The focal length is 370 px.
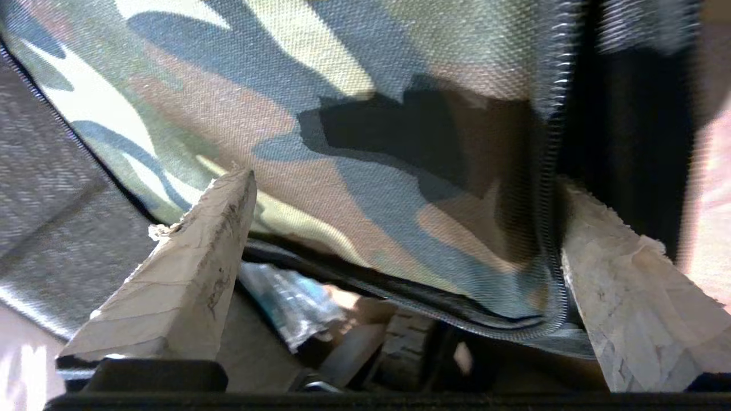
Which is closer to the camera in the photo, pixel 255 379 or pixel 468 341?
pixel 468 341

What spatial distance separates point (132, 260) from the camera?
0.594 m

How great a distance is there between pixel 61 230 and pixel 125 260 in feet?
0.319

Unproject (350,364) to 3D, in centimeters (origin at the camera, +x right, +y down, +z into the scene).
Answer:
(-1.8, 21.3, 49.7)

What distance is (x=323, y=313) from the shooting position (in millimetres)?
700

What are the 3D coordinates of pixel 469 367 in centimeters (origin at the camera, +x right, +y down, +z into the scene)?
(12.7, 19.5, 44.2)

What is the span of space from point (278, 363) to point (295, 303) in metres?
0.149

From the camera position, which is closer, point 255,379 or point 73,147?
point 73,147

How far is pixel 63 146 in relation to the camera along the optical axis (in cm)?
49.3

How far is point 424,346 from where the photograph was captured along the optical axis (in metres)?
0.430

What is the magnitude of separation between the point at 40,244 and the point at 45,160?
11.9 centimetres

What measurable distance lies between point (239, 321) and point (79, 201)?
0.353 metres

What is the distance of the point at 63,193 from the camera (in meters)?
0.497

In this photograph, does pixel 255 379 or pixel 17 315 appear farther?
pixel 255 379

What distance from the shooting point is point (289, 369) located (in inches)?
30.11

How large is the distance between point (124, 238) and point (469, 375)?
55.1 centimetres

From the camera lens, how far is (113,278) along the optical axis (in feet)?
1.887

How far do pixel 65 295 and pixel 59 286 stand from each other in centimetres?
1.6

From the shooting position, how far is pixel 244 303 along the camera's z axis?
76.0 centimetres

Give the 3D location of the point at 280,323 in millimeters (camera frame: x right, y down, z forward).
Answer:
(-172, 238, 749)

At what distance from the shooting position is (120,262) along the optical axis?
1.904 feet
